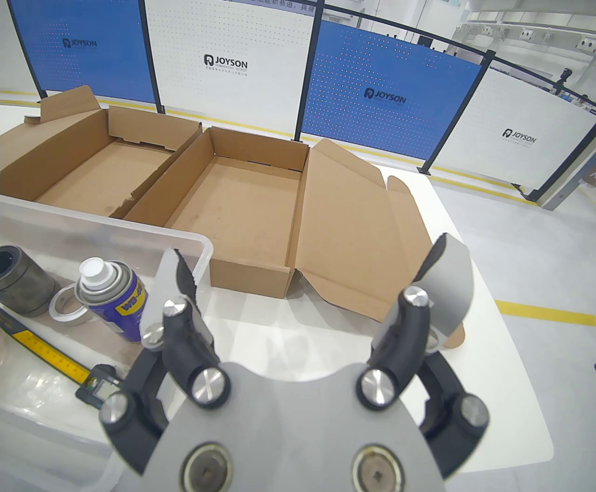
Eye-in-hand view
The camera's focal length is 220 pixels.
the point at (73,26) z-depth	6 feet
the point at (137,92) camera depth	7 feet
depth of the point at (520,118)	6 feet
depth to the point at (431,77)	6 feet
the point at (481,81) z-depth	6 feet
farther of the point at (73,447) and the point at (379,84)	The point at (379,84)
